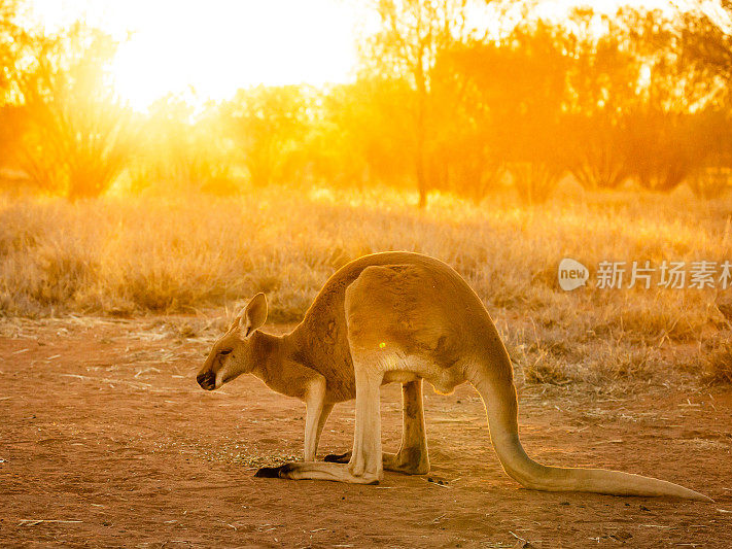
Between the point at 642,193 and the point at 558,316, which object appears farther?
the point at 642,193

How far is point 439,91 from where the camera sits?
22.7 metres

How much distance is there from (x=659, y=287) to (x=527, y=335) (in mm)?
3301

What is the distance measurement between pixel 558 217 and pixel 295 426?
980 cm

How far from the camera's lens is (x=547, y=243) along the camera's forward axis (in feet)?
37.5

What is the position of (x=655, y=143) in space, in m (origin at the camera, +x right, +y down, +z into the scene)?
(9.14, -4.13, 27.52)

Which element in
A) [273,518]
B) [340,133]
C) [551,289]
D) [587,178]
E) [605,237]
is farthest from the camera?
[340,133]

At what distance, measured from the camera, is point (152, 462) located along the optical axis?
441 cm

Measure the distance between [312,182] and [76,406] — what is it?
23.3m

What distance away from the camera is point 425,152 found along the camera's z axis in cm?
2605

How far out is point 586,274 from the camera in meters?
10.6

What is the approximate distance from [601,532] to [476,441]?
166cm

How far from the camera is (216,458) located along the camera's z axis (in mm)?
4563

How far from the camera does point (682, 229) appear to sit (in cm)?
1345

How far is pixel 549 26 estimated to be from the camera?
25073 mm

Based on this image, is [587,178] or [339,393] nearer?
[339,393]

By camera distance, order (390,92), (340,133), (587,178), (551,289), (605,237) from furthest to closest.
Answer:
(340,133), (587,178), (390,92), (605,237), (551,289)

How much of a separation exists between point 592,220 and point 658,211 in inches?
157

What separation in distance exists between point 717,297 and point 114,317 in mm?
6462

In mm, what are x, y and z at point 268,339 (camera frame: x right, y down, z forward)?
(-486, 322, 4349)

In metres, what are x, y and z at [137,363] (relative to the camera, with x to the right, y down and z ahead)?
(-1.87, 0.72, 7.16)

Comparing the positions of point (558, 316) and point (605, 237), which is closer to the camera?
point (558, 316)

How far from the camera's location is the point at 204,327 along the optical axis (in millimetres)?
8250
